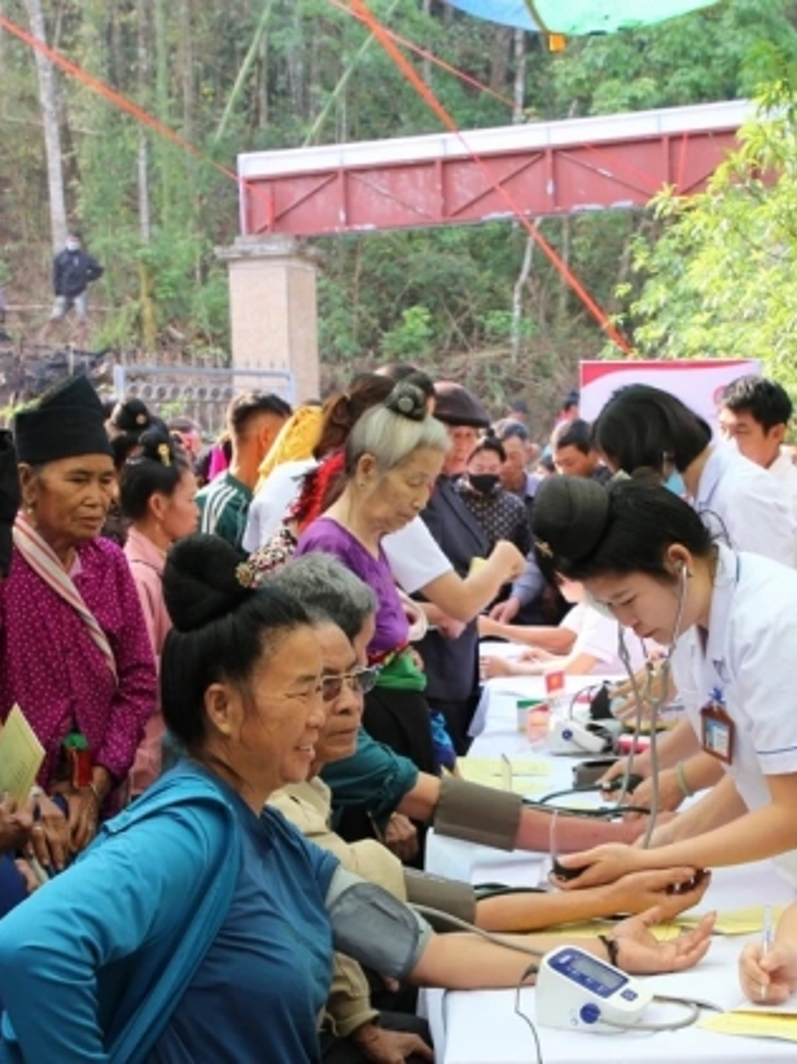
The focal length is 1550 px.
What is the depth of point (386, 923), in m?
2.002
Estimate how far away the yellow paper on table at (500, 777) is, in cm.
332.4
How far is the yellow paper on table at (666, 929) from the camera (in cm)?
223.6
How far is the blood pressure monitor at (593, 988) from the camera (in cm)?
182.0
